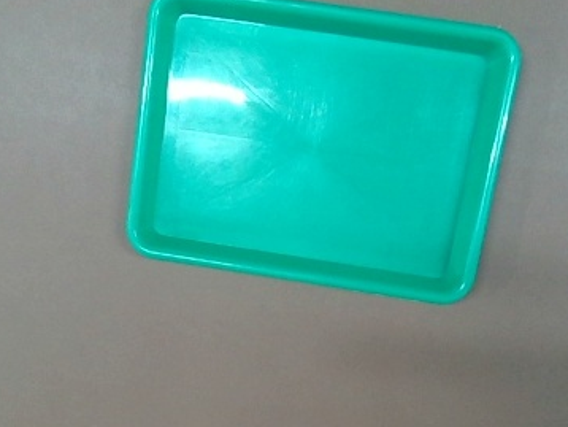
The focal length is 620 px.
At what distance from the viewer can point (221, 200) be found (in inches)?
24.25

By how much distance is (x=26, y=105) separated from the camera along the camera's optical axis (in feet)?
2.022

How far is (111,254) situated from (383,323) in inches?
11.22

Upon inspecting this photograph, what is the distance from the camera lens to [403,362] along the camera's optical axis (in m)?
0.620

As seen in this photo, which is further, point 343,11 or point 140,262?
point 140,262

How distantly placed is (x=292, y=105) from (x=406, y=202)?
145 millimetres

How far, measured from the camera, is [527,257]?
60.6 cm

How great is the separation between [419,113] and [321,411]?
31.5 centimetres

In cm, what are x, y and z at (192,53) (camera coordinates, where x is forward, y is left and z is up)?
(60.6, 8.8, 15.2)

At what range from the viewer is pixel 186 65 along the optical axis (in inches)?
23.88

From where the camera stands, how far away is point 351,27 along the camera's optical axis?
58.8 centimetres

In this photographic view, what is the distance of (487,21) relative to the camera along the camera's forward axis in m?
0.591

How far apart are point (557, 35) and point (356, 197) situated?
23.4 centimetres

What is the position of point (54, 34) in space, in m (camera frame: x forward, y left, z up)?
(0.609, 0.222, 0.172)

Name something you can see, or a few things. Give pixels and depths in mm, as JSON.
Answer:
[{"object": "green tray", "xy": [321, 138], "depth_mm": 606}]

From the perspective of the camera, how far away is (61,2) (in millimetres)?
606

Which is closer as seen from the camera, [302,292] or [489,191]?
[489,191]
